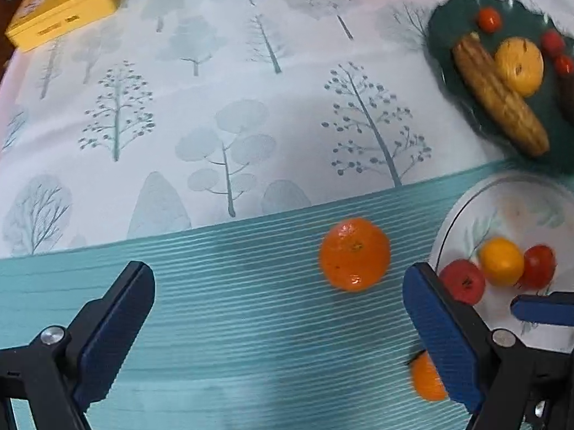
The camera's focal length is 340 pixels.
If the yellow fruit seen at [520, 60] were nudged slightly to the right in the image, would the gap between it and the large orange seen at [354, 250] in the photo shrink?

no

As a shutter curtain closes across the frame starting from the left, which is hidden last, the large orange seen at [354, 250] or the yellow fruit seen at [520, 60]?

the yellow fruit

